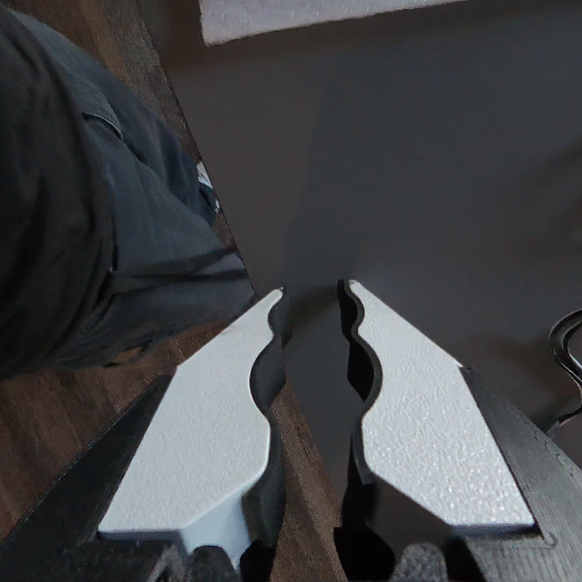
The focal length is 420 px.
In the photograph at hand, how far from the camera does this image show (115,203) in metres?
0.369

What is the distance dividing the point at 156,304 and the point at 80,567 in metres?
0.407

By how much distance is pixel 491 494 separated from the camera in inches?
2.51

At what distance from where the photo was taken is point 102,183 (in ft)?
1.143

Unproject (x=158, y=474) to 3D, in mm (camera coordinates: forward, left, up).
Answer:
(72, 23, -32)

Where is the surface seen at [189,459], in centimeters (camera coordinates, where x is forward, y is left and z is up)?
(7.4, 1.8, -3.1)

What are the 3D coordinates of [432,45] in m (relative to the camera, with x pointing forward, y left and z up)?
(0.144, -0.048, 0.081)

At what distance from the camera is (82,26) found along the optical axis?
123.1 centimetres

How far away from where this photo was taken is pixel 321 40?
0.149 m

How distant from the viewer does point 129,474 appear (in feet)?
0.236

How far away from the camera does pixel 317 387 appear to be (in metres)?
0.157

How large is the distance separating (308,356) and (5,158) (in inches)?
8.18

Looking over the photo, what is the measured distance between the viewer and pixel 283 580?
1.258 m

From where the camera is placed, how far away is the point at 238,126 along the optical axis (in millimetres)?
155

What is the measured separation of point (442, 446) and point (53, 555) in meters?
0.064
